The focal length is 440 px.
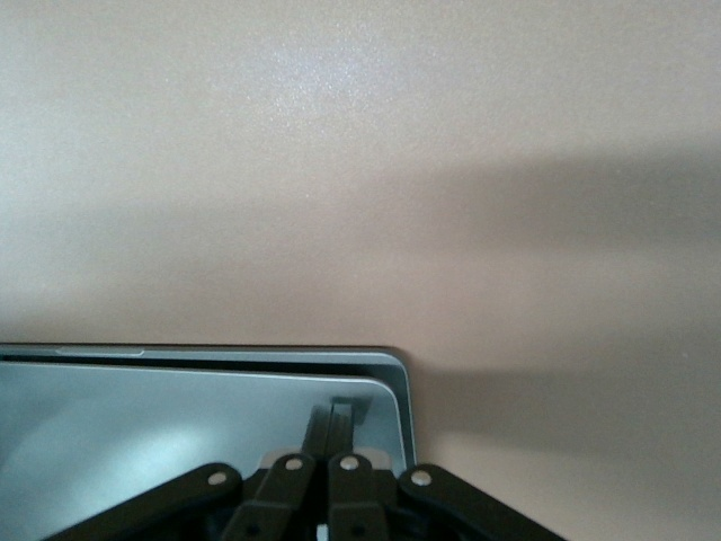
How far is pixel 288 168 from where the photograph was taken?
170 millimetres

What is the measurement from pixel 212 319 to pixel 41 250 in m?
0.10

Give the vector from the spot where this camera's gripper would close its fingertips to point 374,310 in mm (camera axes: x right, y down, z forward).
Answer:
(15, -44, 14)

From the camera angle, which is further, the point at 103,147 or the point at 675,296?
the point at 103,147

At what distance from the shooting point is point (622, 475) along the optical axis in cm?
17.0

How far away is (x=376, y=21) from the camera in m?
0.15

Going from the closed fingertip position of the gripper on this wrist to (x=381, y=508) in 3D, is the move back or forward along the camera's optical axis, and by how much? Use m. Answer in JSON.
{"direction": "back", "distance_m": 0.070}

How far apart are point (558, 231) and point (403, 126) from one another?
6.6cm

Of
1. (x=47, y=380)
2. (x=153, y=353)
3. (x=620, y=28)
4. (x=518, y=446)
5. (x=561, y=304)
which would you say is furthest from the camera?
(x=47, y=380)

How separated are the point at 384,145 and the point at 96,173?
0.434 ft

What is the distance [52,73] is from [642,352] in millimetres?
262

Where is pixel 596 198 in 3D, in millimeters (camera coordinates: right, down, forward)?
(79, -25, 146)

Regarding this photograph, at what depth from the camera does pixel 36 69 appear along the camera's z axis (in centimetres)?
18.7

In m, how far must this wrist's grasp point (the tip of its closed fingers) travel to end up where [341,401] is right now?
0.02

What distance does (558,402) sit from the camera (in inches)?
6.66

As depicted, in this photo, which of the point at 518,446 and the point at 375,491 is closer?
the point at 375,491

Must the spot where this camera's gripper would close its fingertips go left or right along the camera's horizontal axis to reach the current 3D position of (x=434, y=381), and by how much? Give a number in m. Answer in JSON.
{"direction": "right", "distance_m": 0.040}

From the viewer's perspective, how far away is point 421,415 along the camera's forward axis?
18.6 centimetres

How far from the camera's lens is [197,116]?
0.572 ft

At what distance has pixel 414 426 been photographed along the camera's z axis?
18.1 cm

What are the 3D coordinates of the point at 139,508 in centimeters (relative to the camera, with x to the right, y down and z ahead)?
(-5.1, 5.3, 9.8)

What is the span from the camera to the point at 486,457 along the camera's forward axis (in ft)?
0.60

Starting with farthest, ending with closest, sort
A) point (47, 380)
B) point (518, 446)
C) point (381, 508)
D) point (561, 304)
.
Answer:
point (47, 380) → point (518, 446) → point (561, 304) → point (381, 508)

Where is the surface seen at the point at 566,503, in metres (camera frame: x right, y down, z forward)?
(0.085, 0.096, 0.180)

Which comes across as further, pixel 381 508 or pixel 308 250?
pixel 308 250

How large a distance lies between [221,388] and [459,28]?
172 mm

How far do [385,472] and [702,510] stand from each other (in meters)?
0.14
